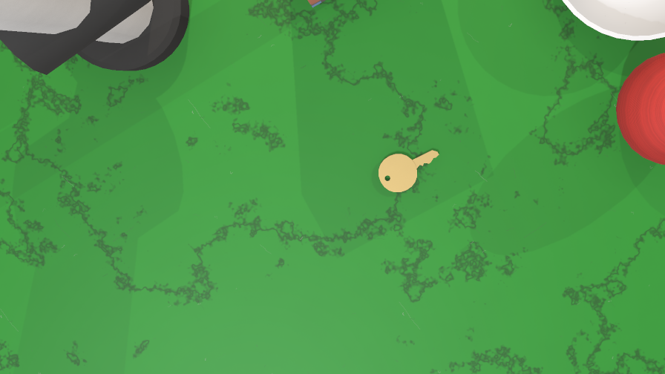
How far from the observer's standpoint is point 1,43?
23.75 inches

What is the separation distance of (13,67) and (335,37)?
0.761ft

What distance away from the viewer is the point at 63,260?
0.62m

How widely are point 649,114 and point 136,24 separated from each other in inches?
13.00

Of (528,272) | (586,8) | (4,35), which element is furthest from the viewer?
(528,272)

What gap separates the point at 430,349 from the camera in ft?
2.03

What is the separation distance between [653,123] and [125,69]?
1.139 feet

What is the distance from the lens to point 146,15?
1.807ft

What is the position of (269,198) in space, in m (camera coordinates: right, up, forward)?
(-0.045, -0.008, 0.610)

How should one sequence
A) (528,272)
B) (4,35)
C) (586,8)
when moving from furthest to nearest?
(528,272) > (586,8) > (4,35)

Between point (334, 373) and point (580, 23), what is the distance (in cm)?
30.7

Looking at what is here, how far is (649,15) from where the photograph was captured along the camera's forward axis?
57.1 cm

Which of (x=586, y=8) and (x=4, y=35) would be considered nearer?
(x=4, y=35)

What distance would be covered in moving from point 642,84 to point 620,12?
0.213 feet

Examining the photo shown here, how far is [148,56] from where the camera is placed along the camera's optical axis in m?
0.57

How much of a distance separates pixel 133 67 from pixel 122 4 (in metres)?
0.13

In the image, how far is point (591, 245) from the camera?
1.985ft

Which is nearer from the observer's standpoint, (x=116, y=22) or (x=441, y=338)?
(x=116, y=22)

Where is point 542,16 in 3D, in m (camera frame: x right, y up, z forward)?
(0.146, 0.119, 0.587)

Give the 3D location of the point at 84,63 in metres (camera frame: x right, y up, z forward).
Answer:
(-0.178, 0.088, 0.603)

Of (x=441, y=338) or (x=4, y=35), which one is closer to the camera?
(x=4, y=35)

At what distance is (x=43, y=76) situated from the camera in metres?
0.60

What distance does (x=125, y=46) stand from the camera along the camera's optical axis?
22.25 inches
